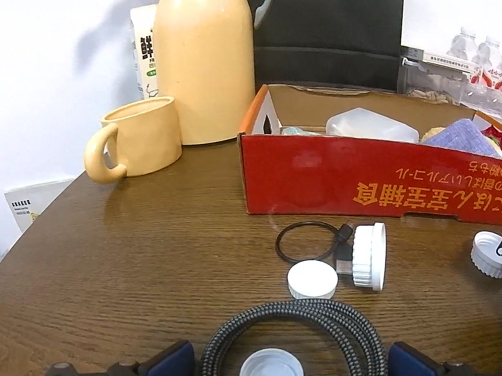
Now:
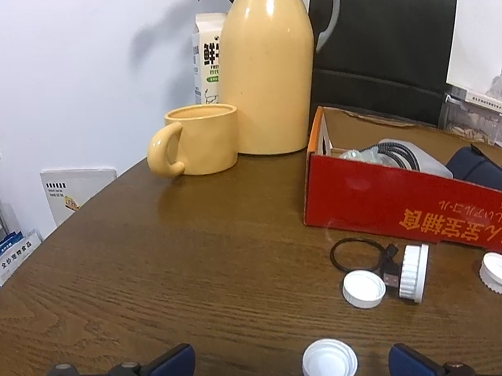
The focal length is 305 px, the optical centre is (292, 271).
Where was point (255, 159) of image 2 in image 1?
[202, 148]
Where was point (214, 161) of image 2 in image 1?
[156, 158]
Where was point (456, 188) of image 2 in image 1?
[415, 153]
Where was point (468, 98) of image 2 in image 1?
[426, 58]
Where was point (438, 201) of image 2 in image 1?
[396, 170]
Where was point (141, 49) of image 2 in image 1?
[85, 54]
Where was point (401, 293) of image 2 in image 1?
[356, 282]
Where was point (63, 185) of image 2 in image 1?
[27, 202]
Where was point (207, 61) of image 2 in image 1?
[145, 55]
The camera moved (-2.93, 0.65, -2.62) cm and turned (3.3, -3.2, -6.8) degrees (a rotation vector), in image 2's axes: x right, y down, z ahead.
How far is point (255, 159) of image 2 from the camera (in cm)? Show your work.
In image 1: (202, 148)
Lens distortion: too large to triangulate
Estimated depth: about 40.9 cm
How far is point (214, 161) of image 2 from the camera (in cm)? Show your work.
In image 1: (156, 158)
Lens distortion: too large to triangulate
Estimated depth: about 35.6 cm
